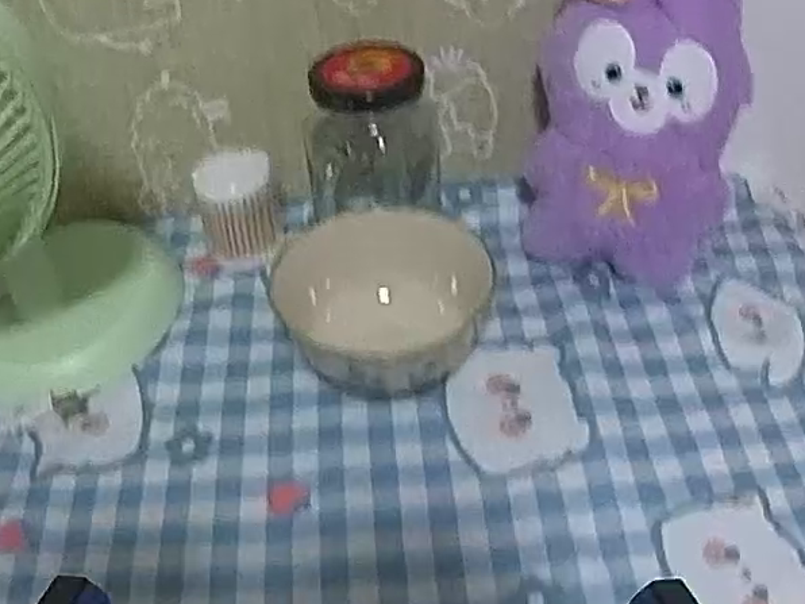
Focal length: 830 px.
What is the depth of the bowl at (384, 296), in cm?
46.7
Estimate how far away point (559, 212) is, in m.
0.523
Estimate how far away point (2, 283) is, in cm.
55.7
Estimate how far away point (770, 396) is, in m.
0.464
